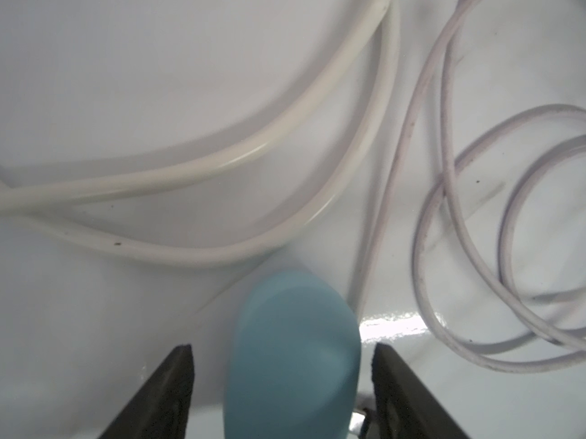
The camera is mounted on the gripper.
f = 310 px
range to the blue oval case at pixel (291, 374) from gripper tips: 1.7 centimeters
